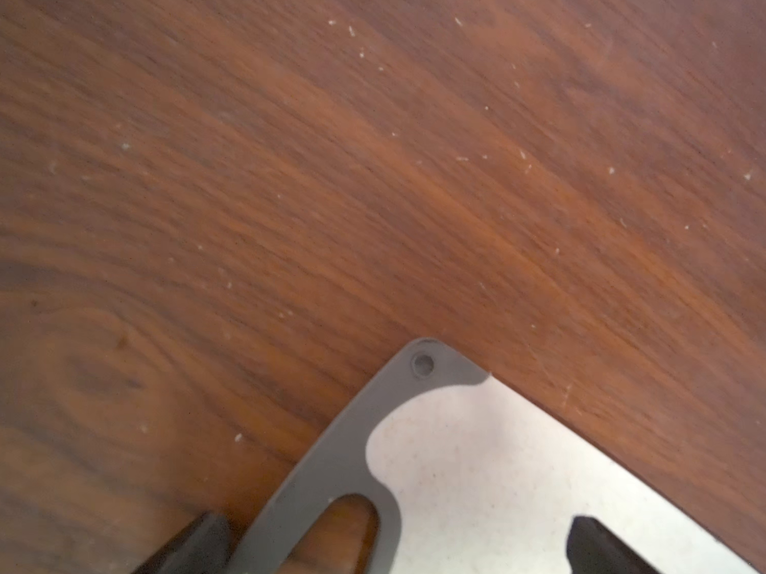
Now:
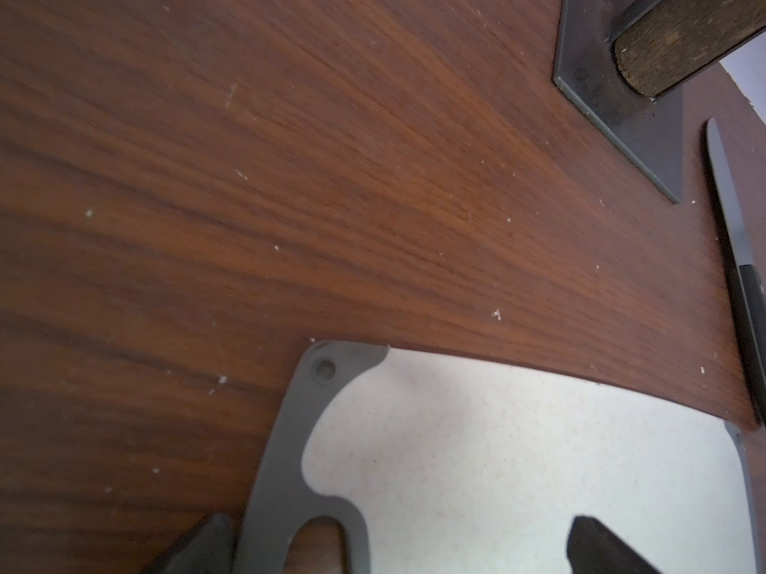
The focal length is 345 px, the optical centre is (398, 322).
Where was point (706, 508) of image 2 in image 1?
out of view
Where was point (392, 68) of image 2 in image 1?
[690, 335]
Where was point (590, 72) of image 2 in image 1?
out of view
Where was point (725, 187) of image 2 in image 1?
out of view
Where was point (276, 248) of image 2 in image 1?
hidden
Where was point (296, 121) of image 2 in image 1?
[612, 406]
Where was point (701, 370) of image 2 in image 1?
out of view
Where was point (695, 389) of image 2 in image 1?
out of view
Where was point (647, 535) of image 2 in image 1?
out of view
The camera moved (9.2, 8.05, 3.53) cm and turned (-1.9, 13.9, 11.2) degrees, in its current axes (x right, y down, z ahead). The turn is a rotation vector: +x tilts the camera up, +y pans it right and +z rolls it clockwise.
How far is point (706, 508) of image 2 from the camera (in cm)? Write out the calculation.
In image 1: out of view, so can't triangulate
Estimated depth: about 22.0 cm
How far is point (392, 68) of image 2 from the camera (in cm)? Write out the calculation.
In image 1: (690, 335)
Lens distortion: small, but non-square pixels can throw off triangulation
Estimated depth: about 14.8 cm
